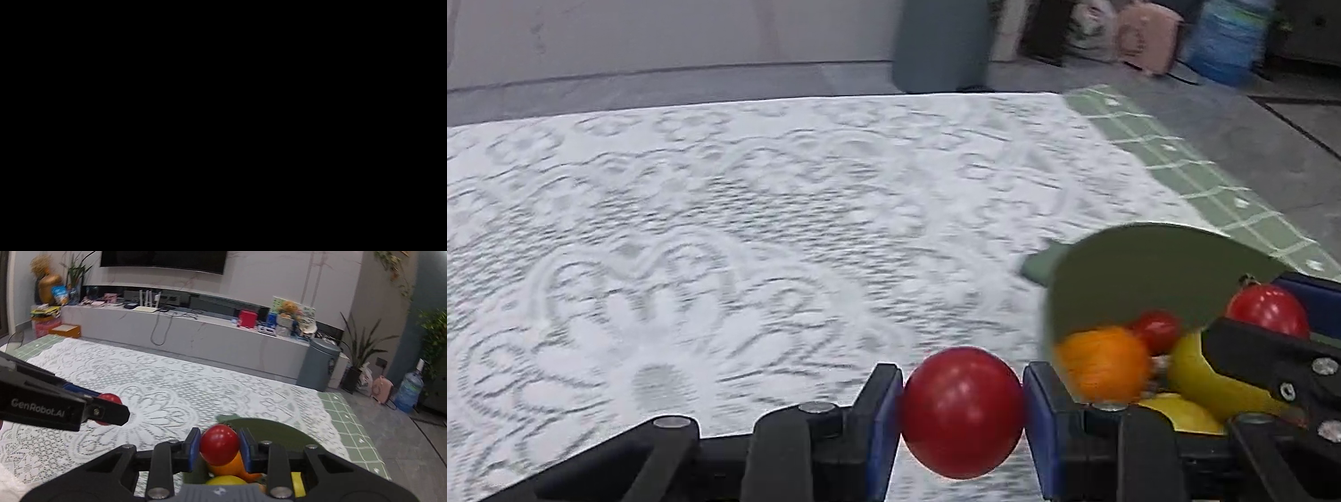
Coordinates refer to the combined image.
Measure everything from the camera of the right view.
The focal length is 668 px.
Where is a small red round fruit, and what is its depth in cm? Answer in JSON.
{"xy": [962, 412], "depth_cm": 13.9}
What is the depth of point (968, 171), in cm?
53.0
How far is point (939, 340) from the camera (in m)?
0.363
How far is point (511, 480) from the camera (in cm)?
22.4
